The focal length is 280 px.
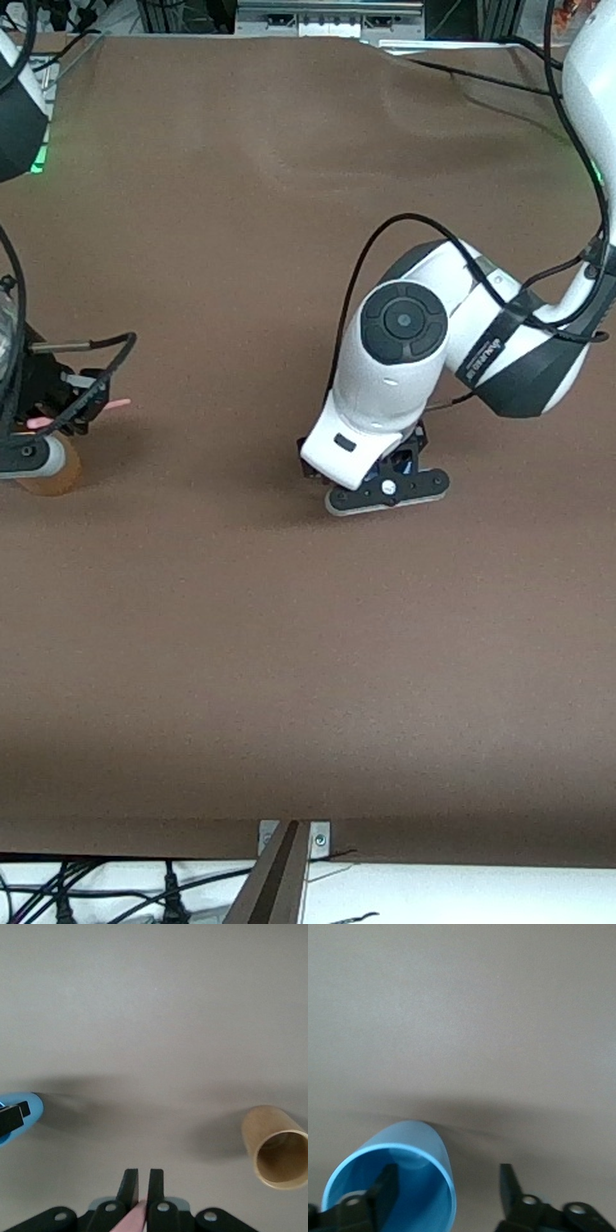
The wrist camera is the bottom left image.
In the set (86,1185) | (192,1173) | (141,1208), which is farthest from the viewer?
(86,1185)

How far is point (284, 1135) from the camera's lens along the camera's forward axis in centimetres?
46.3

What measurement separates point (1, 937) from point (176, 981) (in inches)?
12.34

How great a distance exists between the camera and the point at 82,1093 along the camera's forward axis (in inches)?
20.54

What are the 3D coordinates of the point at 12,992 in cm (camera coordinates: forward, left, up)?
(51.1, 25.1, 15.2)

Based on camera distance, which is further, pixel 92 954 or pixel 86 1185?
pixel 86 1185

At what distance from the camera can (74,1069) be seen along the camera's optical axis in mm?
516

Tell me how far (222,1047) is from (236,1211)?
1.000ft

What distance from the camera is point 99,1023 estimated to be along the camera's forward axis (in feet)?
1.618

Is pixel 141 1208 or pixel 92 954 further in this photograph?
pixel 92 954

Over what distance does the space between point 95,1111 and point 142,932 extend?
0.315 metres

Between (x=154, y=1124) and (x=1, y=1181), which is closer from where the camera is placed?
(x=154, y=1124)

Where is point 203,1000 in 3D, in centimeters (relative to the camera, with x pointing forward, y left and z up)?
(45.7, -8.1, 12.5)

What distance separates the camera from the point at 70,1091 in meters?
0.525

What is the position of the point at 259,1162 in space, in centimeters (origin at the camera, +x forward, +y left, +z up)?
(41.8, -15.9, -12.7)

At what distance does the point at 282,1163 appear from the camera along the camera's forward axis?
0.418 metres

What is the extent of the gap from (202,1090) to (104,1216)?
0.387m

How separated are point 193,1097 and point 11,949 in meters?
0.405

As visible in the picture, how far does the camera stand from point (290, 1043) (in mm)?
445

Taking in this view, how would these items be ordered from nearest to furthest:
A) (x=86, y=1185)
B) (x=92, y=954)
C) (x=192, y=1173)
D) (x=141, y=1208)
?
1. (x=141, y=1208)
2. (x=92, y=954)
3. (x=192, y=1173)
4. (x=86, y=1185)

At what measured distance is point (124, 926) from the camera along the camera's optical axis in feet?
1.505

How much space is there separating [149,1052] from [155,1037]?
0.088 feet

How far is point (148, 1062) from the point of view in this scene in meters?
0.491
